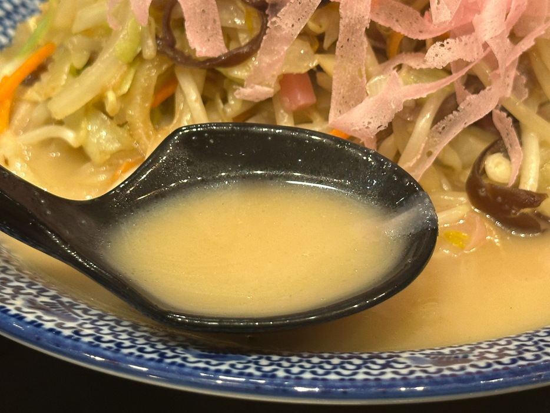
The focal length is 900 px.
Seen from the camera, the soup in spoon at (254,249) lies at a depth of 170 millimeters.
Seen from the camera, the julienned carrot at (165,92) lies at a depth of 209 millimeters.
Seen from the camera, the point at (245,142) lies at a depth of 185 millimeters.
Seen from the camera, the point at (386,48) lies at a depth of 201 millimeters.
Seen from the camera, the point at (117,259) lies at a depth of 165 millimeters.
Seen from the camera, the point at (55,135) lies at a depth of 212 millimeters.
